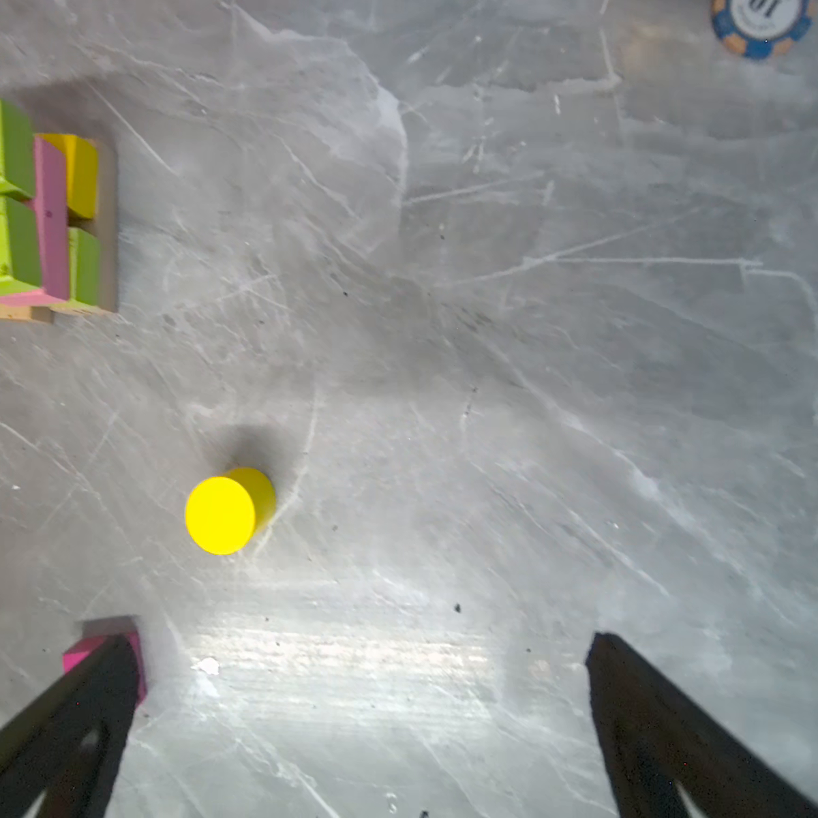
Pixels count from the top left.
**Question:** Say how far the tool tip is from the yellow cylinder at (227, 511). In millimeters, please. Reply in plain English.
**Answer:** The separation between the fingertips and the yellow cylinder at (227, 511) measures 109 mm.

